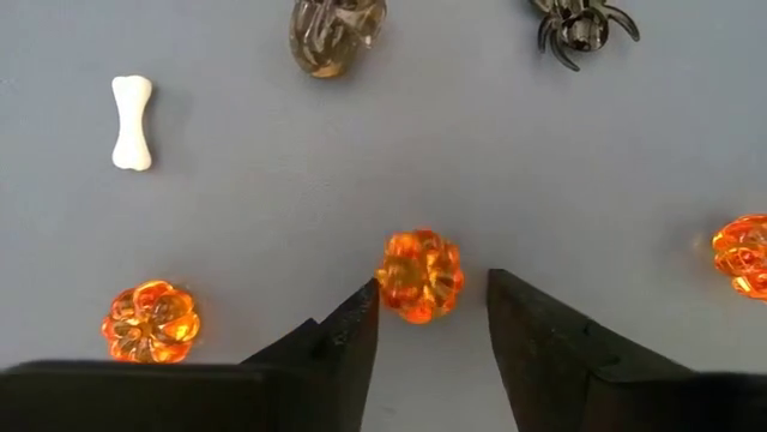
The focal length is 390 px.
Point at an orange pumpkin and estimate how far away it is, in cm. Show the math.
Pixel: (420, 275)
Endpoints: (402, 317), (437, 232)
Size in the image = √((437 - 402)² + (317 - 232)²) = 92 px
Actual size ≈ 2.3 cm
Distance = focal length · actual size / size in the image = 390 · 2.3 / 92 = 9.7 cm
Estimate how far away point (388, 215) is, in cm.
10.7
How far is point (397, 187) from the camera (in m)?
0.107
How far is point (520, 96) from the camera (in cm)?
10.5
